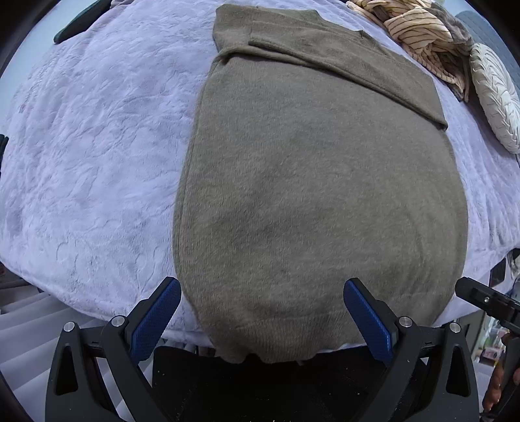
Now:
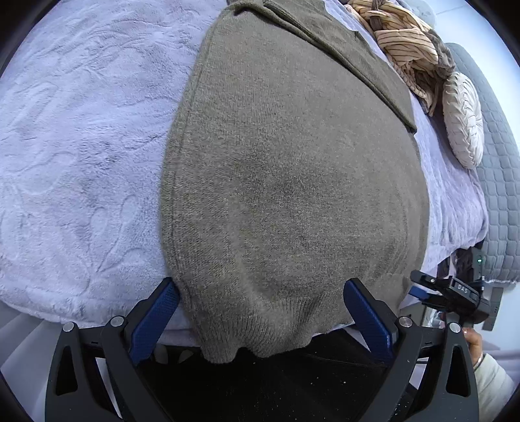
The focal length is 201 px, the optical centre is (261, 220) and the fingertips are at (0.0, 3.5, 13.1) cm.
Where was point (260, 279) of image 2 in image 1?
[247, 302]
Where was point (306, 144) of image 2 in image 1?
[290, 187]
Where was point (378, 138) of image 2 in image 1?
[389, 152]
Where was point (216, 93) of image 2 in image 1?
[205, 163]
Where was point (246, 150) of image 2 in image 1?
[227, 209]
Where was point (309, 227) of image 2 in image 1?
[289, 262]
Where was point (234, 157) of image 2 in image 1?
[219, 216]
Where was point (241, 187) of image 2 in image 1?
[228, 236]
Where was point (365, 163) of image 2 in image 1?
[362, 188]
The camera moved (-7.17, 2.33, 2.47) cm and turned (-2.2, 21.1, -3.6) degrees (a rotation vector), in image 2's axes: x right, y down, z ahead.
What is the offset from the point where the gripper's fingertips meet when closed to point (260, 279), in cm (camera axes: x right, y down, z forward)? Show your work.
In image 1: (247, 302)
Lens distortion: small
With the camera's turn undone = (247, 302) rotated by (2.2, -21.1, 3.6) degrees = (162, 298)
Parallax in x = 162 - 260 = -98 px
Pixels from centre = 162 - 261 = -99 px
Depth = (focal length · move right - pixels from centre · move ahead) / parallax = (201 · (-7.17) - (-99) · 2.47) / (-98) = (-1441.17 - (-244.53)) / (-98) = -1196.64 / (-98) = 12.2 cm
Right of the camera = (x - centre x) · depth / focal length = (260 - 261) · 12.2 / 201 = -0.1 cm
Down from the camera = (y - centre y) · depth / focal length = (279 - 220) · 12.2 / 201 = 3.6 cm
Offset = (right, down, depth) - fingertips = (-0.1, 3.6, 12.2) - (0.0, 3.5, 13.1) = (-0.1, 0.1, -0.9) cm
Is that point where the fingertips would close? yes
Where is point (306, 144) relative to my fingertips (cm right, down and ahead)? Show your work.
In image 1: (290, 187)
Lens distortion: small
With the camera's turn undone = (290, 187) rotated by (2.2, -21.1, 3.6) degrees = (217, 178)
Parallax in x = 217 - 306 = -89 px
Pixels from centre = 217 - 261 = -44 px
Depth = (focal length · move right - pixels from centre · move ahead) / parallax = (201 · (-7.17) - (-44) · 2.47) / (-89) = (-1441.17 - (-108.68)) / (-89) = -1332.49 / (-89) = 15.0 cm
Right of the camera ≈ 3.6 cm
Down from the camera ≈ -6.1 cm
Offset = (right, down, depth) - fingertips = (3.6, -6.1, 15.0) - (0.0, 3.5, 13.1) = (3.6, -9.6, 1.9) cm
Is that point where the fingertips would close? no
